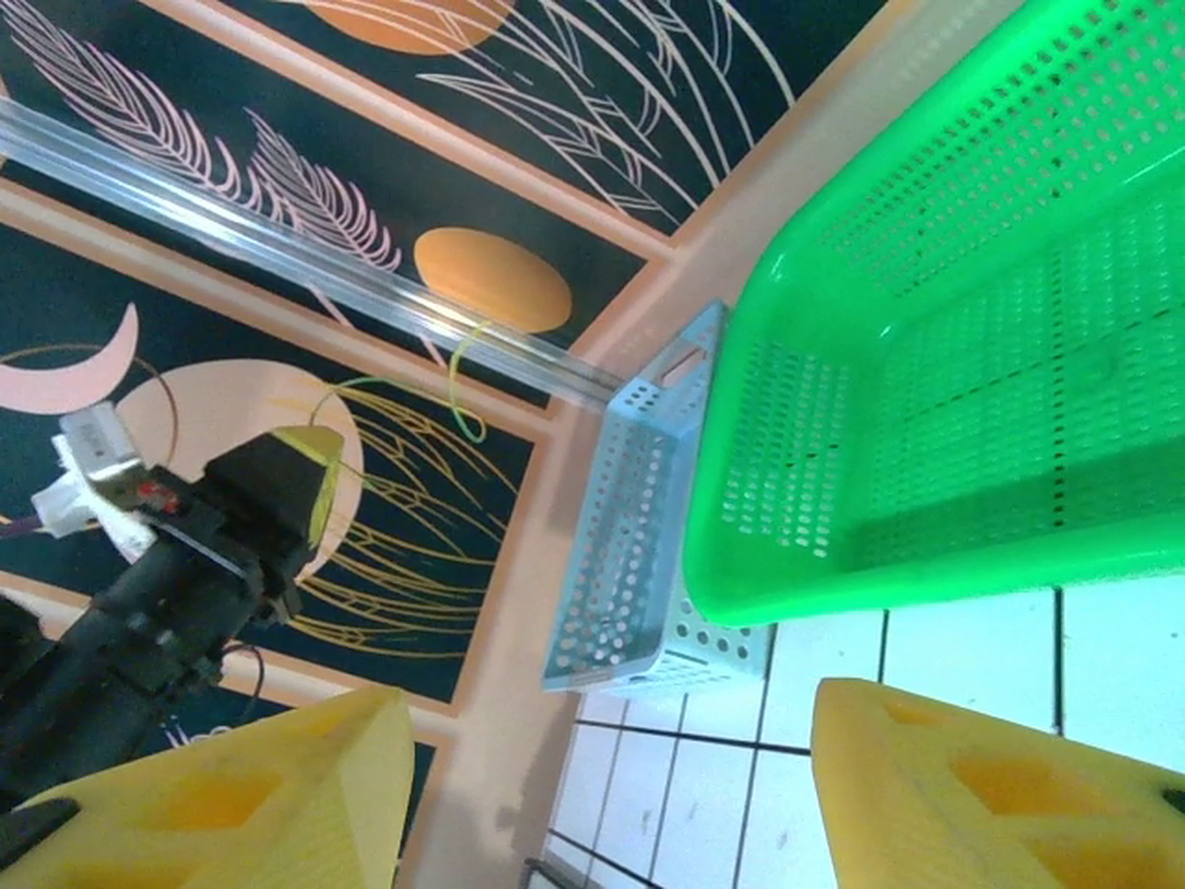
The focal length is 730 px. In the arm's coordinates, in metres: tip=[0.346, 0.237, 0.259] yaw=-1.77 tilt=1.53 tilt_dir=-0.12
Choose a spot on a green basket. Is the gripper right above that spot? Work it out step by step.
Green basket: pixel (948, 406)
Going straight down, the gripper lands: right of the image
Gap right in the image: about -0.008 m
Gap up in the image: about 0.300 m
Image right, in the arm's axes = (cos(yaw), sin(yaw)) = (cos(-1.77), sin(-1.77)) = (-0.198, -0.980)
Image up, in the arm's axes = (-sin(yaw), cos(yaw)) = (0.980, -0.198)
Move = gap right * image right + gap up * image up = -0.008 * (-0.198, -0.980) + 0.300 * (0.980, -0.198) = (0.296, -0.052) m
New position = tip + move = (0.346, 0.237) + (0.296, -0.052) = (0.642, 0.185) m
Length of the move = sqrt(0.296^2 + (-0.052)^2) = 0.301 m
Lined up (within 0.02 m)? 0.301 >= 0.02, so no
